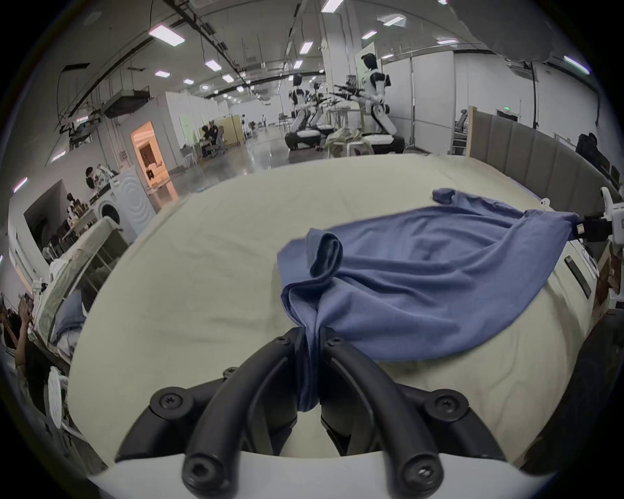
(1) The spot at pixel [409, 119] or the spot at pixel [283, 218], which one's closer?
Solution: spot at pixel [283, 218]
(2) Checking: how far is the spot at pixel [334, 157] from my camera right now (m)? Leave out the unit.
Solution: 1.42
(3) Which of the spot at pixel [363, 252] and the spot at pixel [223, 178] is at the front, depth-wise?
Solution: spot at pixel [363, 252]
(4) Please compute the straight-line distance between the spot at pixel [283, 218] and the spot at pixel [409, 119]. In m, please. Leave out the unit.
Solution: 3.61
